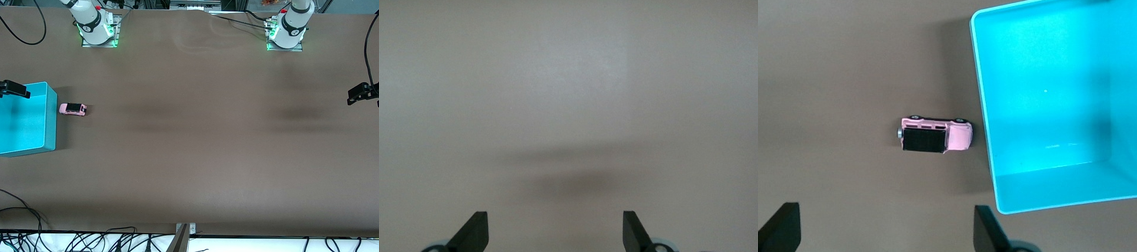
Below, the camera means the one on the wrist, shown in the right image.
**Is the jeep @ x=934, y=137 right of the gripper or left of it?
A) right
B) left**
A

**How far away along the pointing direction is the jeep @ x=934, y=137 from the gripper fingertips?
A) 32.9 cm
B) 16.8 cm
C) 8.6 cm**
A

